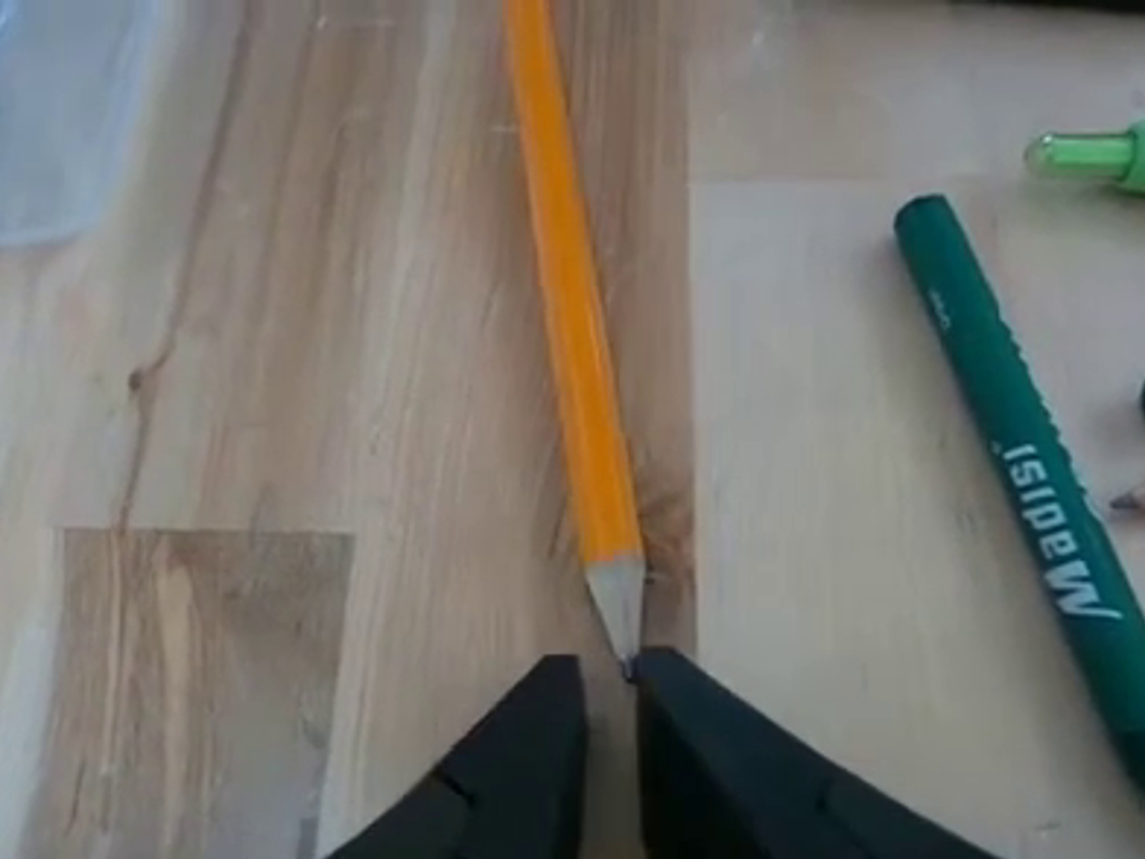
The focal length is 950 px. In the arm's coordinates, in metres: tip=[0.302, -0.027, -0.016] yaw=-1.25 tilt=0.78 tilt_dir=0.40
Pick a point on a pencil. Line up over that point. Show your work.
Pencil: at (562, 232)
Where the gripper would land: (614, 702)
Offset right in the picture ~ -0.004 m
Offset up in the picture ~ 0.066 m
Picture right, in the arm's axes = (cos(yaw), sin(yaw)) = (cos(-1.25), sin(-1.25)) = (0.315, -0.949)
Picture up, in the arm's axes = (-sin(yaw), cos(yaw)) = (0.949, 0.315)
Move = offset right * picture right + offset up * picture up = -0.004 * (0.315, -0.949) + 0.066 * (0.949, 0.315) = (0.061, 0.025) m
Target = tip + move = (0.302, -0.027) + (0.061, 0.025) = (0.363, -0.002) m
Distance to move = sqrt(0.061**2 + 0.025**2) = 0.066 m
Lined up already (within 0.02 m)? 0.066 >= 0.02, so no
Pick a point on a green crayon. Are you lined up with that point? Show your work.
Green crayon: at (1134, 688)
Where the gripper would land: (614, 702)
Offset right in the picture ~ 0.056 m
Offset up in the picture ~ -0.001 m
Picture right, in the arm's axes = (cos(yaw), sin(yaw)) = (cos(-1.25), sin(-1.25)) = (0.315, -0.949)
Picture up, in the arm's axes = (-sin(yaw), cos(yaw)) = (0.949, 0.315)
Move = offset right * picture right + offset up * picture up = 0.056 * (0.315, -0.949) + (-0.001) * (0.949, 0.315) = (0.017, -0.053) m
Target = tip + move = (0.302, -0.027) + (0.017, -0.053) = (0.319, -0.080) m
Distance to move = sqrt(0.017**2 + (-0.053)**2) = 0.056 m
Lined up (within 0.02 m)? 0.056 >= 0.02, so no
